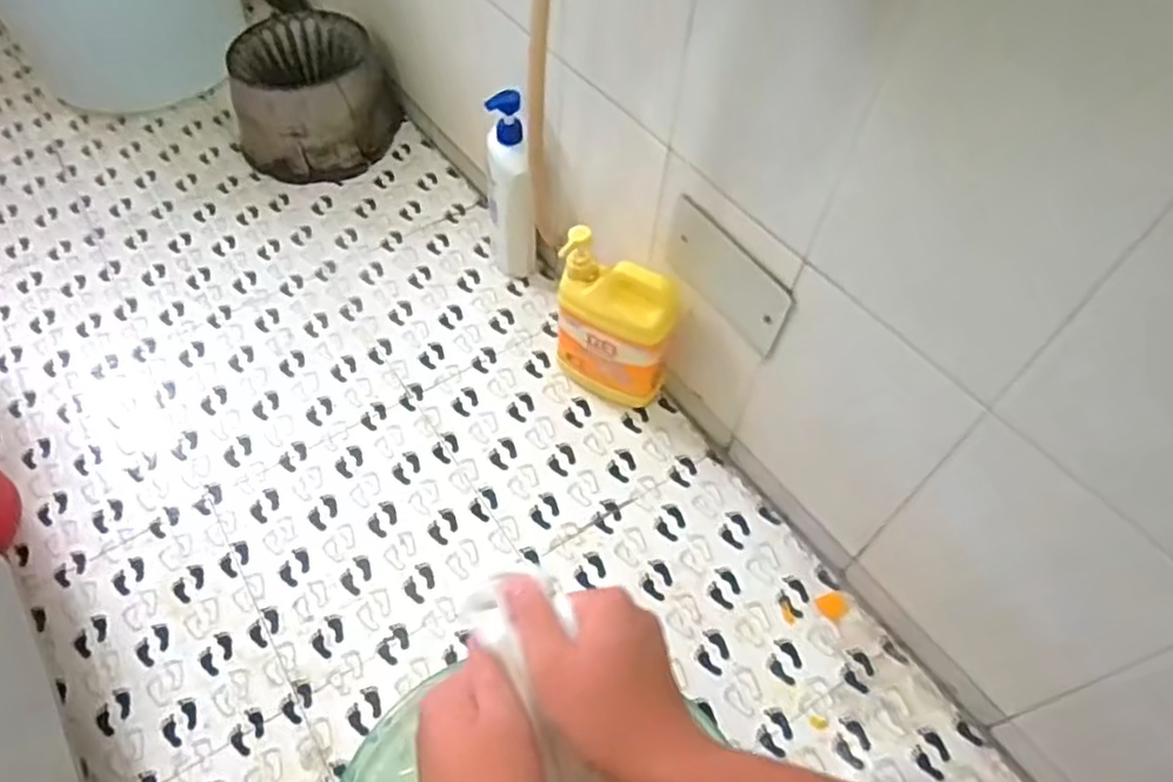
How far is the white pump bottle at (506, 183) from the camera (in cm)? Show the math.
Edge pixels: (500, 91), (519, 278)
Actual size ≈ 27.0 cm
Size in the image = sqrt((519 - 500)^2 + (278 - 91)^2) = 188 px
Focal length ≈ 750 px
Distance from the camera = focal length * actual size / size in the image = 750 * 27.0 / 188 = 107.7 cm
